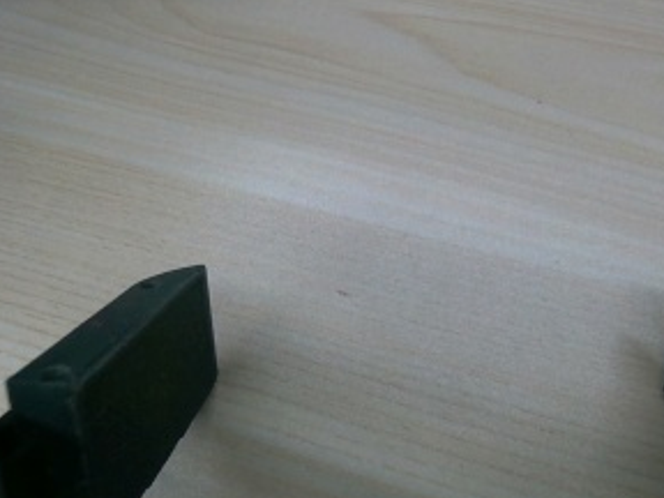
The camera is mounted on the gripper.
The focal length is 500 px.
(1) i need the depth for pixel (335,416)
Measure in millimeters. A rough figure will do. Spell it out.
Solution: One hundred twenty-three millimetres.
(2) Is pixel (420,51) or is pixel (649,284) the farther one from the camera?
Solution: Pixel (420,51).
(3) What is the distance between the camera and pixel (236,344), in millimeters? A rough figure will do. Spell it out.
Solution: One hundred thirty-six millimetres.
(4) How distant is pixel (335,416) from pixel (519,464), in millimeters? A rough figure will do. Spell it out.
Solution: Forty-five millimetres.
(5) Depth-wise, which is further back, pixel (519,464) or pixel (328,104)?
Solution: Pixel (328,104).
(6) If I'm looking through this camera, how far away is pixel (425,63), in millimeters? A rough figure will do. Spell it out.
Solution: One hundred eighty-two millimetres.
